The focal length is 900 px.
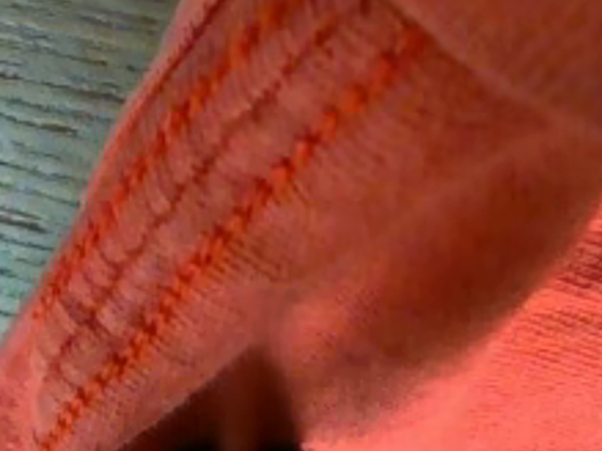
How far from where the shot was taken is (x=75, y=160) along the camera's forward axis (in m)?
0.09

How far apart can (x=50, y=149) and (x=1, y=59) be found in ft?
0.03

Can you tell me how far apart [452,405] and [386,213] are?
0.03 meters

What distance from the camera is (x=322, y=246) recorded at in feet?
0.26

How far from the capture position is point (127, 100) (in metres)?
0.08

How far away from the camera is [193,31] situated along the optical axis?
0.07 meters

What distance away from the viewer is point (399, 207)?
77mm

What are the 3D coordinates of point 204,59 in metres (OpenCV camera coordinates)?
(-0.008, -0.014, 0.074)

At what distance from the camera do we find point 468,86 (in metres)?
0.07

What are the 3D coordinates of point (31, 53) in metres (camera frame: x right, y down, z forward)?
(-0.025, -0.016, 0.082)

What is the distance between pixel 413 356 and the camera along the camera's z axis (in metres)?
0.09

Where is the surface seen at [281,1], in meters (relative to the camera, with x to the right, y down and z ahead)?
(-0.002, -0.018, 0.070)

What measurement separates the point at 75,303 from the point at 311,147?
0.099 feet

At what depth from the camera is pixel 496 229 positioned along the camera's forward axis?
7.9cm

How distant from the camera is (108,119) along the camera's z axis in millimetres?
84

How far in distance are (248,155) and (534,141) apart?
2.3 cm
